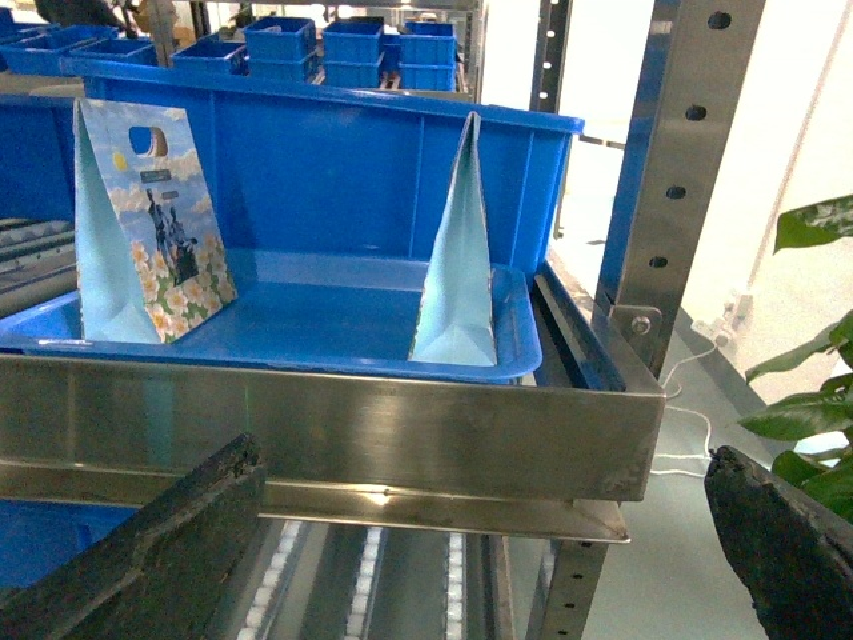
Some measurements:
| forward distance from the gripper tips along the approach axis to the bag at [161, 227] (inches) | 10.7 |
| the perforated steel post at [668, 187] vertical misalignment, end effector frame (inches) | down 1.1 |
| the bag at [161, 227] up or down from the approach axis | down |
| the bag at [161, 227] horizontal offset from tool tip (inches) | left 7.9 |
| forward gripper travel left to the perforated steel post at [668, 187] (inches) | 11.7 |
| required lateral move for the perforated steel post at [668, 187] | right |
